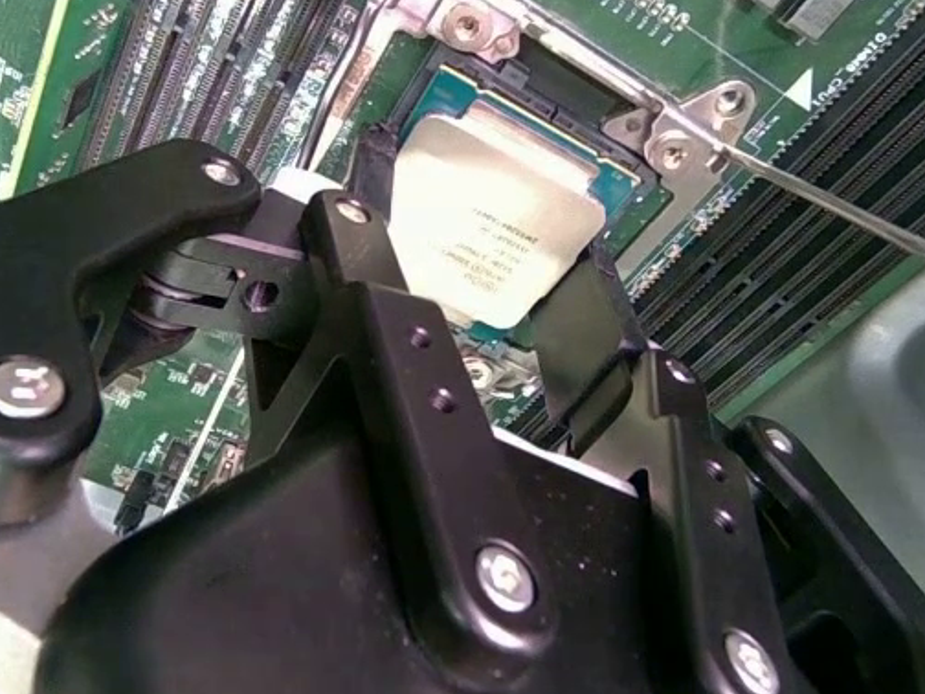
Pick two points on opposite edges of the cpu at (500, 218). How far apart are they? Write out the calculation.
Real size ~ 4.3 cm
Opposite edges: (395, 158), (575, 261)
Size in pixels = sqrt((575 - 395)**2 + (261 - 158)**2) = 207 px
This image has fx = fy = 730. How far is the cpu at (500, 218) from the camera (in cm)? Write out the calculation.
Depth = focal length * real size / size in pixels = 730 * 4.3 / 207 = 15.2 cm
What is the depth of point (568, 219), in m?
0.14
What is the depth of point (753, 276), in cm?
15.9
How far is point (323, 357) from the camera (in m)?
0.09
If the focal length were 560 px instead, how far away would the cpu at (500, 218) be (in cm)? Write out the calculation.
Depth = focal length * real size / size in pixels = 560 * 4.3 / 207 = 11.6 cm
